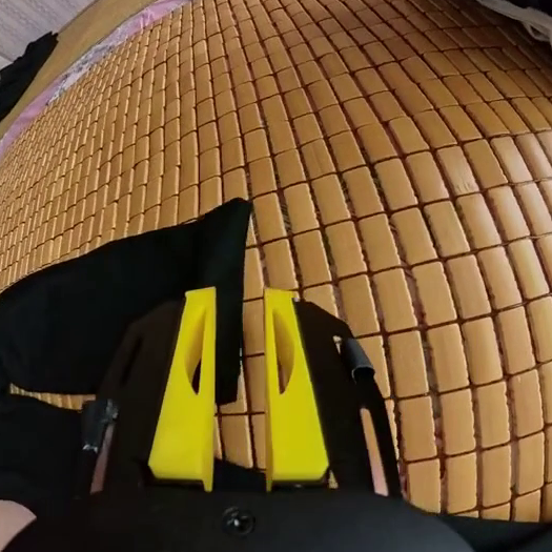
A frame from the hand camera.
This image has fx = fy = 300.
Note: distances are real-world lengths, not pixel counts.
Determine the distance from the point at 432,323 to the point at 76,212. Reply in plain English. Somewhere around 43.6 centimeters.
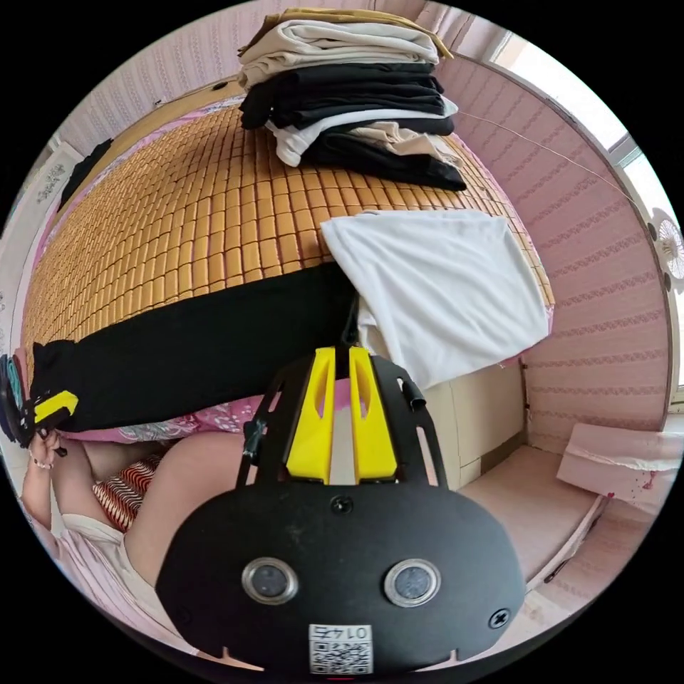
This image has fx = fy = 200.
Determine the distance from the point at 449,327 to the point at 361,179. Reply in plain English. Somewhere around 26.2 centimeters.
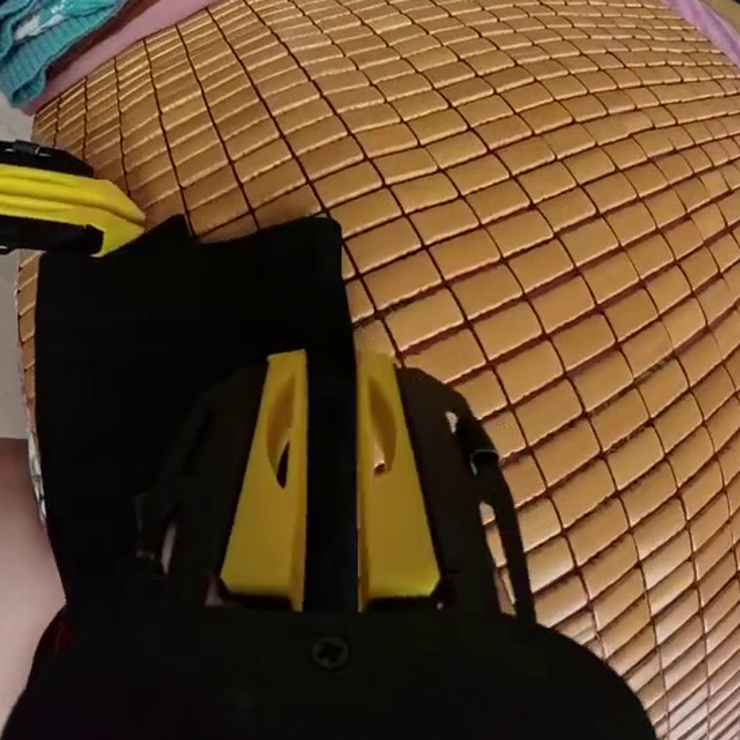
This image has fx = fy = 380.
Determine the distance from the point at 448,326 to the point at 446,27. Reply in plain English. Somewhere around 26.4 centimeters.
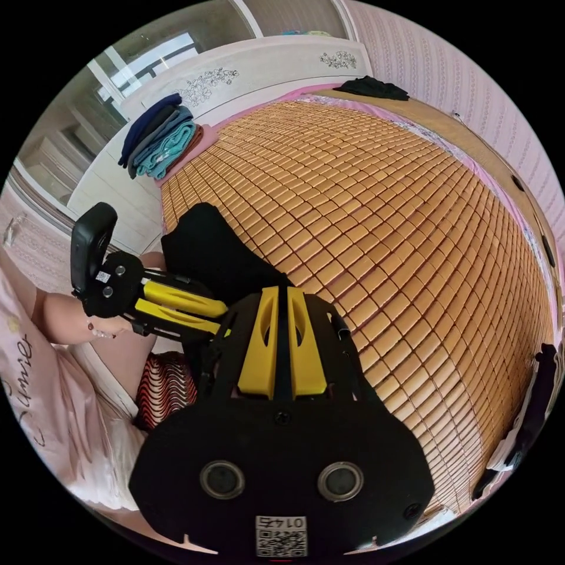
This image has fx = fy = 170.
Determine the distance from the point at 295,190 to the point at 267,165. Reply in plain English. Somewhere around 14.3 centimeters.
